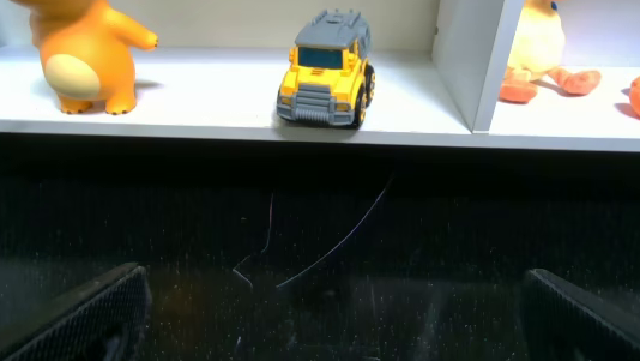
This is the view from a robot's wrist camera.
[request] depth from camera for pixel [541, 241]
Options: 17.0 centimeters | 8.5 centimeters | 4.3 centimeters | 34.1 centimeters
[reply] 34.1 centimeters
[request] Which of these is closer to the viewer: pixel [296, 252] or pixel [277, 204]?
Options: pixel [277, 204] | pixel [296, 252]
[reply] pixel [296, 252]
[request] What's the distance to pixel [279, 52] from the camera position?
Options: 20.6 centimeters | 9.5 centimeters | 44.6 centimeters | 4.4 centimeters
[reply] 44.6 centimeters
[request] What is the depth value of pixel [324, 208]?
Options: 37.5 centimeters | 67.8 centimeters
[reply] 37.5 centimeters
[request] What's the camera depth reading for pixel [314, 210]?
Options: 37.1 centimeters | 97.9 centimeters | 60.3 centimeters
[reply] 37.1 centimeters
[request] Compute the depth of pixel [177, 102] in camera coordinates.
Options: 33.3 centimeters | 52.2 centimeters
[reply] 33.3 centimeters
